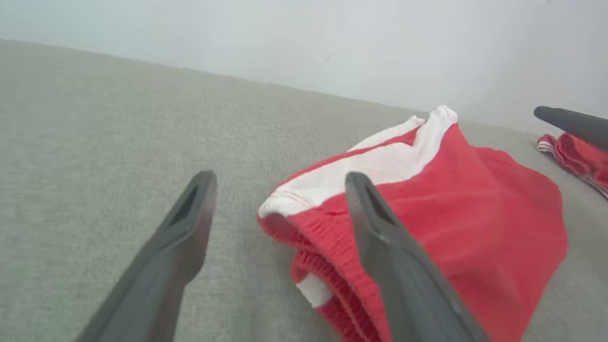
What's the camera's distance to pixel x=323, y=27 in inches? Answer: ~21.0 inches
How much is the distance from pixel x=311, y=225 to pixel x=317, y=308 in inches? Answer: ~2.0 inches
Pixel x=311, y=225 — depth in inches? Answer: ~5.9 inches
Report the depth difference of pixel x=199, y=76 with respect to pixel x=317, y=308. Measure in inches. Answer: ~6.8 inches
Camera distance of pixel x=294, y=215 in inches? Answer: ~6.0 inches
Is pixel x=154, y=193 further away from the camera than pixel x=187, y=71? True or false? Answer: false
Estimate, in the real 3D scene, the distance from pixel x=323, y=27 to pixel x=294, y=215. Measure in inches. Answer: ~18.2 inches
